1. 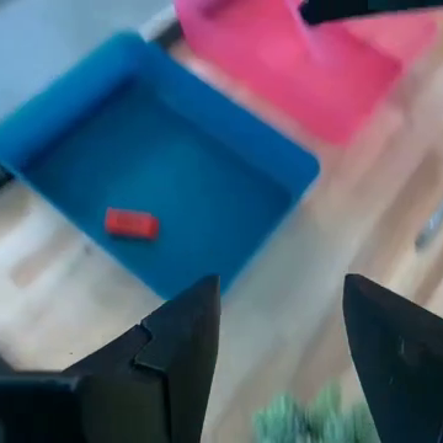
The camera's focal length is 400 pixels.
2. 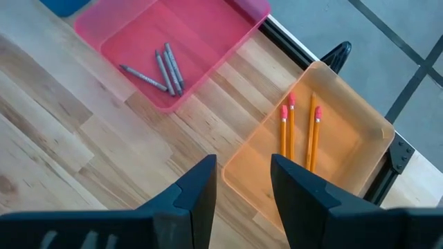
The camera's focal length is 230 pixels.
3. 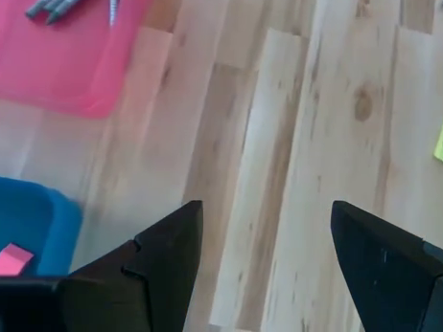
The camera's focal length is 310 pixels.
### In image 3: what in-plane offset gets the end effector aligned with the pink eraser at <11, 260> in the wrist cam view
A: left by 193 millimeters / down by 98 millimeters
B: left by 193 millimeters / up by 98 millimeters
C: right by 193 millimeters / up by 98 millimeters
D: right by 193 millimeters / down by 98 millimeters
A: left by 193 millimeters / down by 98 millimeters

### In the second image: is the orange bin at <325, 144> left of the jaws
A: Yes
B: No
B: No

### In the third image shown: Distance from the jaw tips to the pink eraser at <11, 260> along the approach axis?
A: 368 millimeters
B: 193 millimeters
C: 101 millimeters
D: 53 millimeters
C: 101 millimeters

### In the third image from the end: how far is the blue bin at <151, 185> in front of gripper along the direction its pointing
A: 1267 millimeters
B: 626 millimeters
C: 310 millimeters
C: 310 millimeters

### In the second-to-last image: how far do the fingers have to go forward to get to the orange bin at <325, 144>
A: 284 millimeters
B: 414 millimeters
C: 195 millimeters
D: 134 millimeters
A: 284 millimeters

